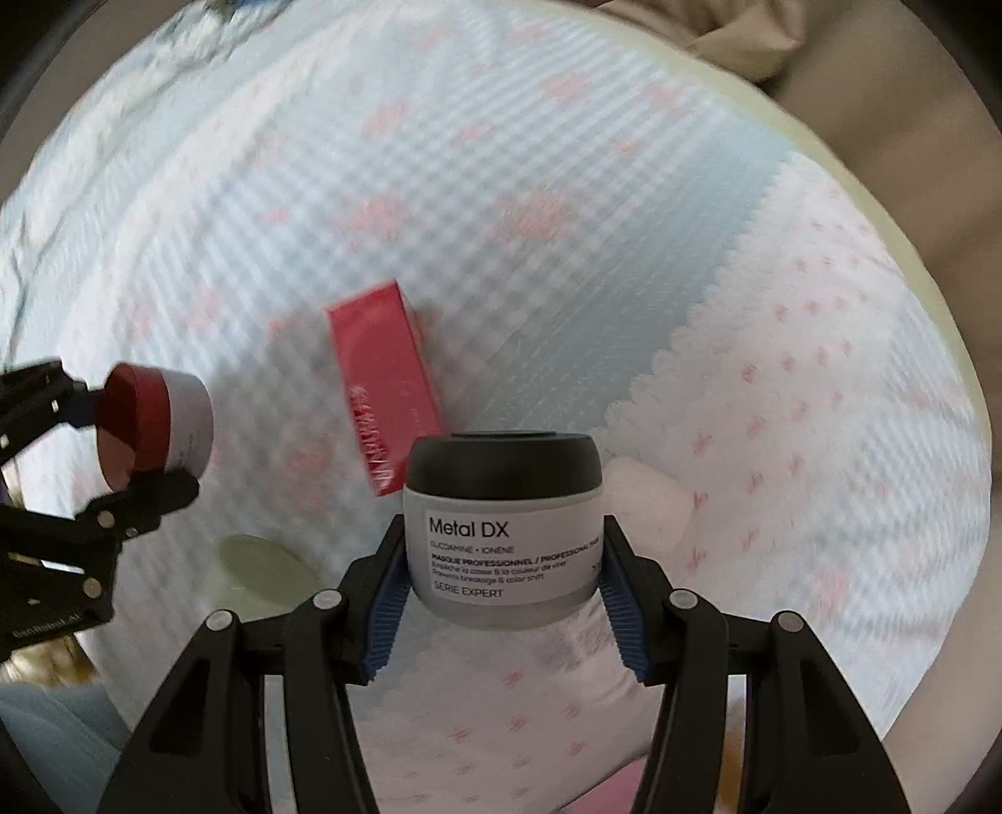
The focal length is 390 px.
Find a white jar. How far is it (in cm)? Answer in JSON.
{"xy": [502, 513], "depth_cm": 8.2}
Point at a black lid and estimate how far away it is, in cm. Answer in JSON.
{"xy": [464, 464], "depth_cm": 8.5}
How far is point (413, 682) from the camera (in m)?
0.19
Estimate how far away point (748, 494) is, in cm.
19.8
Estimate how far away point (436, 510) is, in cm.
8.6
